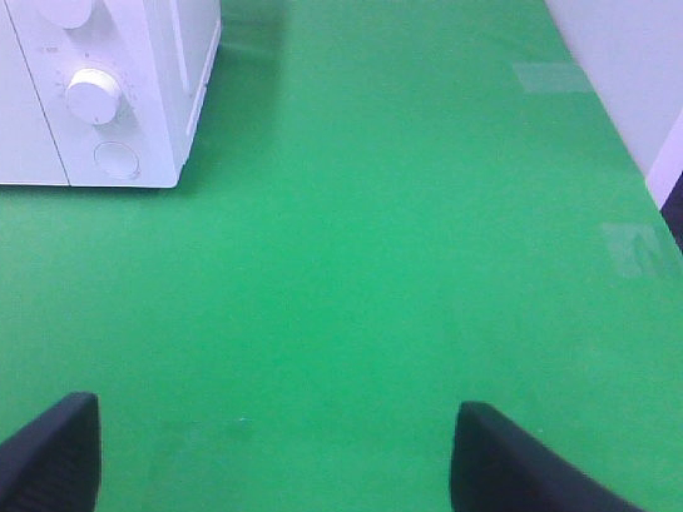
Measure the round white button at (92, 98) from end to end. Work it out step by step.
Real span ≈ 3.7 cm
Opposite edges: (82, 119), (105, 73)
Span in the image = √((105 − 82)² + (119 − 73)²) = 51 px
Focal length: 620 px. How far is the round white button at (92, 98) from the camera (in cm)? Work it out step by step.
Distance = focal length × real span / span in the image = 620 × 3.7 / 51 = 45.0 cm
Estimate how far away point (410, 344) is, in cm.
43.3
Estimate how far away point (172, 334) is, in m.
0.441
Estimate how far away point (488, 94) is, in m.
0.630
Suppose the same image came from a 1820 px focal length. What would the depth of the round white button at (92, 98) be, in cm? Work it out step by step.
Distance = focal length × real span / span in the image = 1820 × 3.7 / 51 = 132.0 cm
